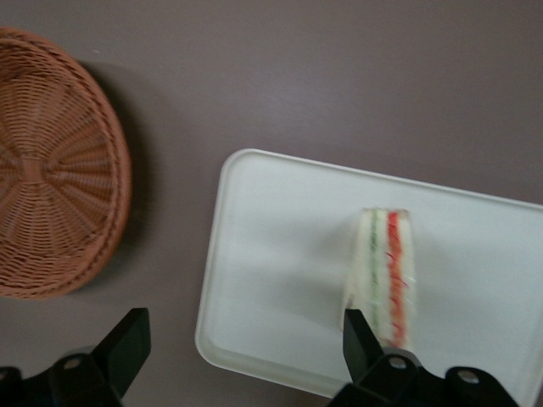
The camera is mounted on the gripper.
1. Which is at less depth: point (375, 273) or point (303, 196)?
point (375, 273)
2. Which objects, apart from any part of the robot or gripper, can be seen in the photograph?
The objects in view are a round brown wicker basket, a white tray and a wedge-shaped sandwich.
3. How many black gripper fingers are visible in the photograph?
Two black gripper fingers are visible.
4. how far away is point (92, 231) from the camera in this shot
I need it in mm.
395
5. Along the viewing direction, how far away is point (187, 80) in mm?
366
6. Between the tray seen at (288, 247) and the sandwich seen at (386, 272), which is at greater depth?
tray
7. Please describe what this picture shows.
The picture shows a view from above of a grey surface holding a round wicker basket on the left and a white tray on the right, with a sandwich with red and green layers on the tray and black gripper fingers at the lower edge.
